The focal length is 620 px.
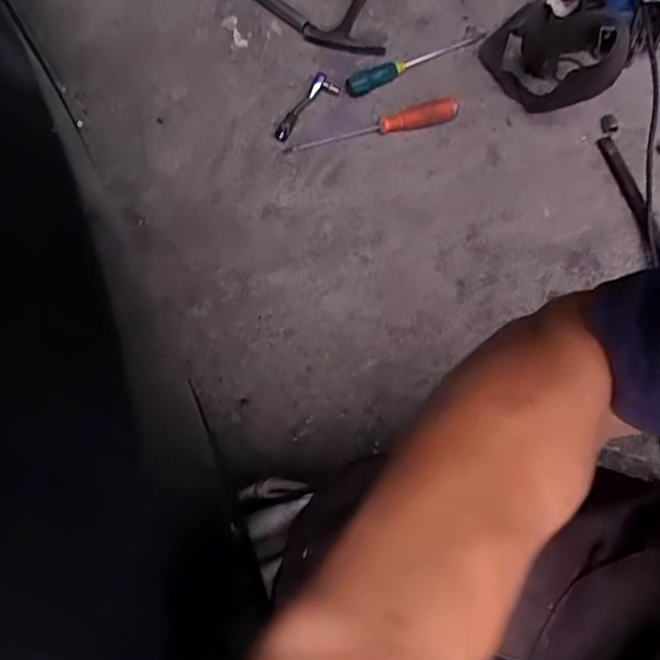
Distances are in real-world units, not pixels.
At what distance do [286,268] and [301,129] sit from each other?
21.9 centimetres

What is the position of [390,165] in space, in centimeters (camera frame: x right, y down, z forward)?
(8.8, -23.8, 89.1)

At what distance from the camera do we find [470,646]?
0.541 feet

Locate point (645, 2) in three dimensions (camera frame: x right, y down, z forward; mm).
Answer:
(419, -435, 817)

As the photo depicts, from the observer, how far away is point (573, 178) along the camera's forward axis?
2.853 feet

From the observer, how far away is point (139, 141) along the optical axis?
95.7 cm

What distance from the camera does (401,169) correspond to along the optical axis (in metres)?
0.891

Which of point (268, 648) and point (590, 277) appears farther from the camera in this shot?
point (590, 277)

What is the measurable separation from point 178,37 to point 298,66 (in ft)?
0.610

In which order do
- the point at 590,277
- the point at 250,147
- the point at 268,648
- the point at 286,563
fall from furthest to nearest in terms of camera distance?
the point at 250,147, the point at 590,277, the point at 286,563, the point at 268,648

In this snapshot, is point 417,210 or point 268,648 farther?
point 417,210

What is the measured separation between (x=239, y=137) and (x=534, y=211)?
448 millimetres

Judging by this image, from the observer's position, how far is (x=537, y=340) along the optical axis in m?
0.287

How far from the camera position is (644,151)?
0.900 meters

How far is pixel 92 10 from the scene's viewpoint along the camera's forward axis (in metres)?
0.993

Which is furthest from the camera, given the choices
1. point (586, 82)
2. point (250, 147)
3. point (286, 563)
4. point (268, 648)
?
point (250, 147)

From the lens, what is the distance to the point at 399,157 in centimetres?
90.0

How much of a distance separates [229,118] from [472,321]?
47.3 centimetres

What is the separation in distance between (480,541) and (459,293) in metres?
0.679

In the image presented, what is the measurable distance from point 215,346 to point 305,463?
0.202m

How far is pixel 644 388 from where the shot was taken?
0.799 feet

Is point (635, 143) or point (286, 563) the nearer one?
point (286, 563)

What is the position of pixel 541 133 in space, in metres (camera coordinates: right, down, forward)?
(0.305, -0.283, 0.884)
